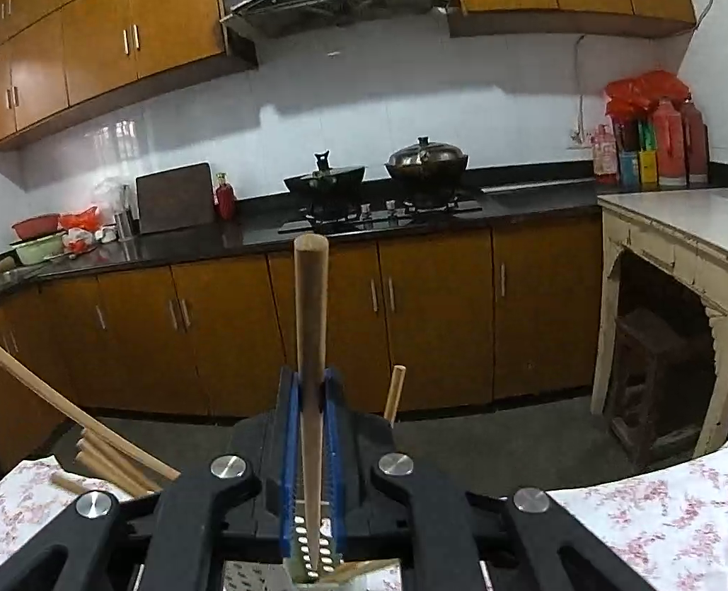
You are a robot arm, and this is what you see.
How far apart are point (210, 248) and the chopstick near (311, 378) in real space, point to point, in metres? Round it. It's about 1.51 m.
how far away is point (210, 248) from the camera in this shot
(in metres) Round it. It's about 1.50 m away.
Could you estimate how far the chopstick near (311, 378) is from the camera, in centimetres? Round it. Roughly 11 cm.
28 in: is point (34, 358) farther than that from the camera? Yep.
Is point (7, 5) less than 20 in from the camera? Nope.
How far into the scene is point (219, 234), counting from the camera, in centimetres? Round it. Around 170 cm.
